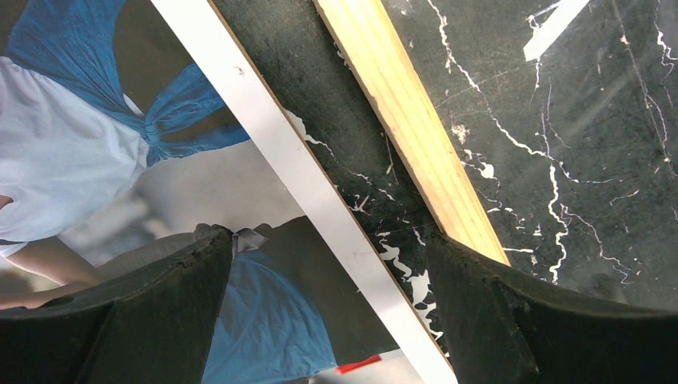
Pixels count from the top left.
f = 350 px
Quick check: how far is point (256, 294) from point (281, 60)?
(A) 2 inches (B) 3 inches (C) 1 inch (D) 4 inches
D
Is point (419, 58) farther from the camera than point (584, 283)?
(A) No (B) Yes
A
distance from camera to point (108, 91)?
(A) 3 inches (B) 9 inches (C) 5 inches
C
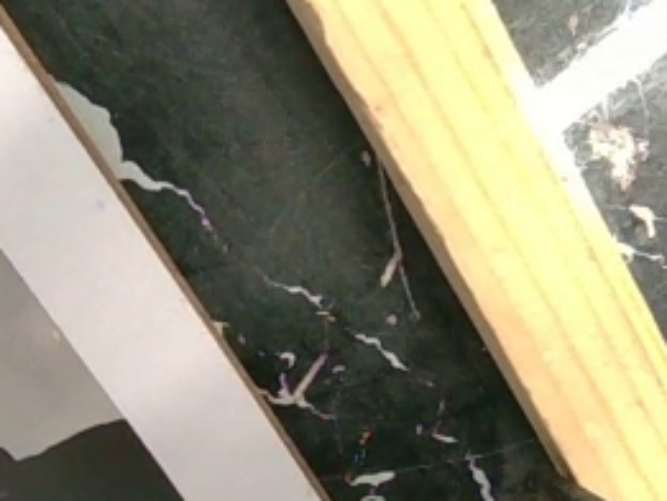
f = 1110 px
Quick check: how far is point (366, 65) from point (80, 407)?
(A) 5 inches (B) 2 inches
B
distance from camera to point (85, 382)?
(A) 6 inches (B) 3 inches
A
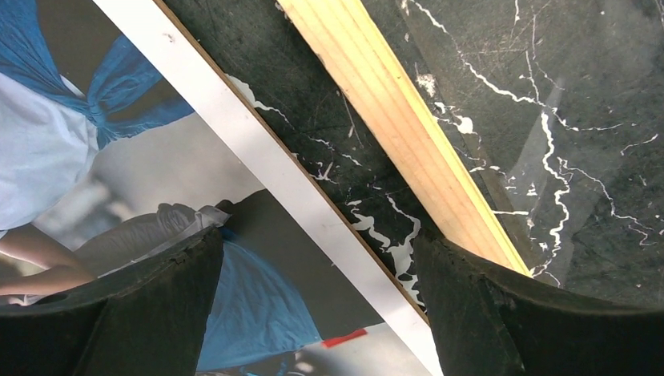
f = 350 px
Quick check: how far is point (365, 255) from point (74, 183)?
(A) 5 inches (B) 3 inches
A
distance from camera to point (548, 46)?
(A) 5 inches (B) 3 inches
A
